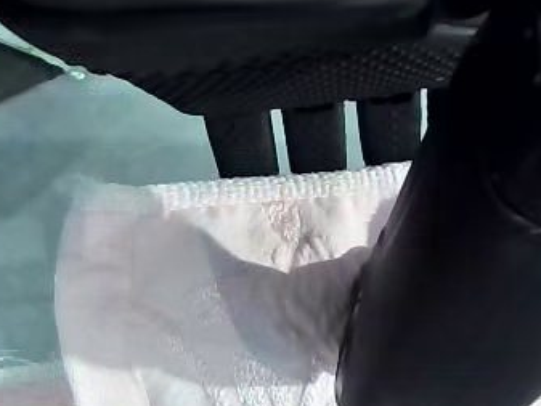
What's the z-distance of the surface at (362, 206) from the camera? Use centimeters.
10.2
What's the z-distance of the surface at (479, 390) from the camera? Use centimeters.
6.6
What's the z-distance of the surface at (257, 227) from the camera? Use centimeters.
11.2
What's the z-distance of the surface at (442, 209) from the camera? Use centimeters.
5.5
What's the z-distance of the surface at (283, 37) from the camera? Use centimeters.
6.1
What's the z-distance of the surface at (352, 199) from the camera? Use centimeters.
10.3
